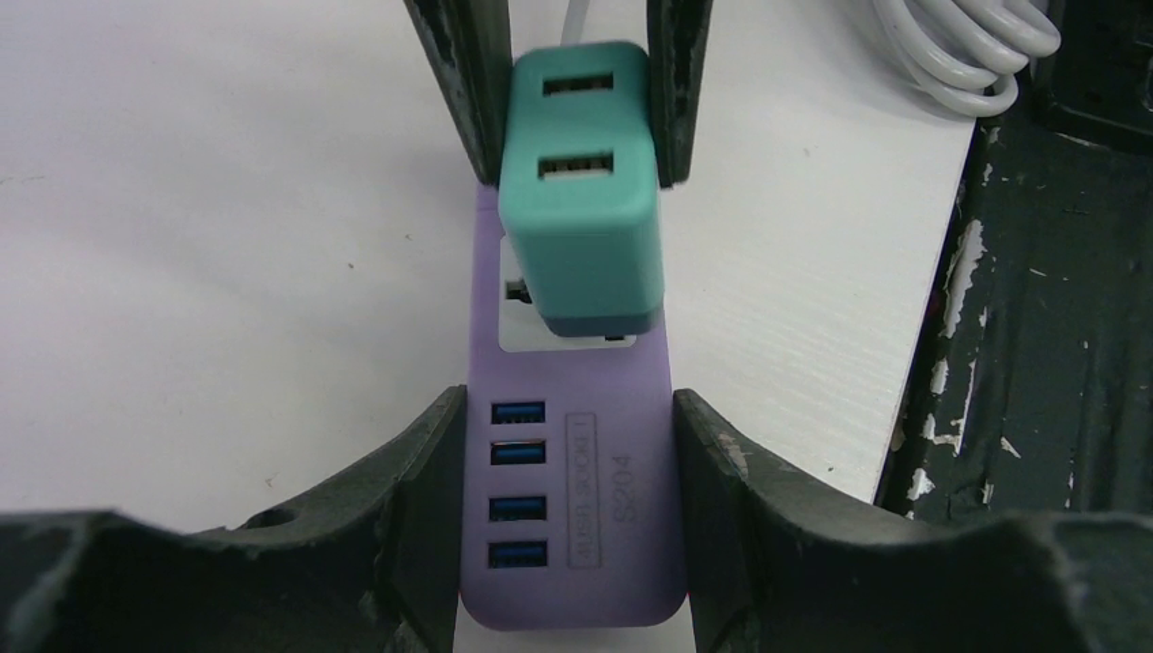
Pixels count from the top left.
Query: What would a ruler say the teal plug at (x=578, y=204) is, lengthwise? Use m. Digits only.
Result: 0.055
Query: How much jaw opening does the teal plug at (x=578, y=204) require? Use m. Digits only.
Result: 0.025
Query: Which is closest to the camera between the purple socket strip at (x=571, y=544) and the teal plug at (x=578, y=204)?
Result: teal plug
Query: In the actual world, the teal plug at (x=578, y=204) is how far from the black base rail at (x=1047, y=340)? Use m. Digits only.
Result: 0.166
